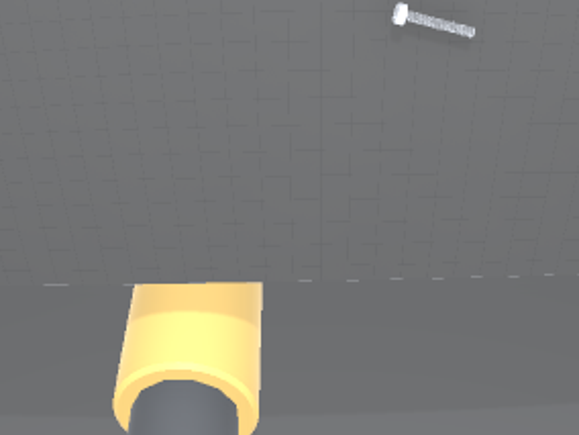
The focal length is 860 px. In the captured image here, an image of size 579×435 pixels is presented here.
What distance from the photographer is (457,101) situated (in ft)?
1.321

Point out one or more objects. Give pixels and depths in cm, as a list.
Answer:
- bolt (429, 21): 37.1 cm

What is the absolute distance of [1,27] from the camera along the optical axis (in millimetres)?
378

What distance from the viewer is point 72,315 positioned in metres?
0.967

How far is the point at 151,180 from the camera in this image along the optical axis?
43.1cm
